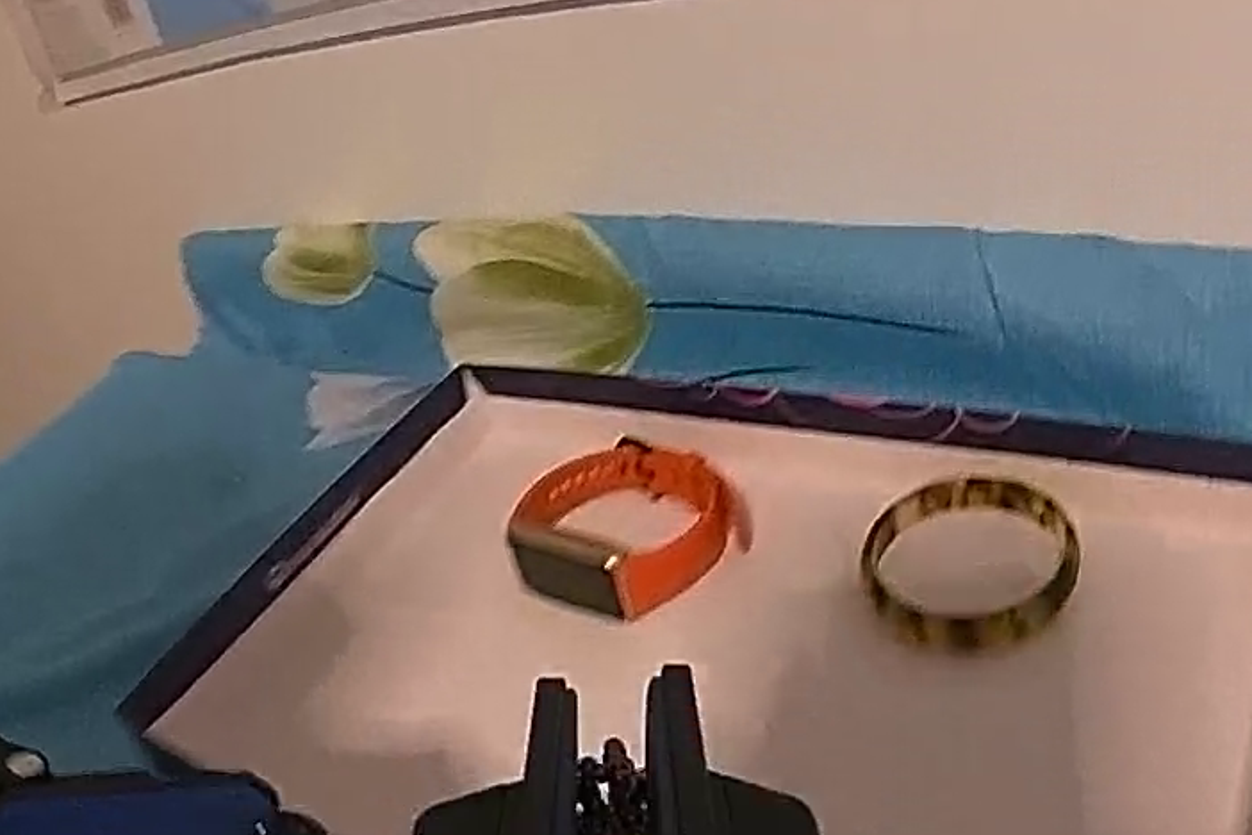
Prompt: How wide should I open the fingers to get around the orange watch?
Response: 7 cm, roughly.

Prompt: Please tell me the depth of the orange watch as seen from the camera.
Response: About 31 cm from the camera.

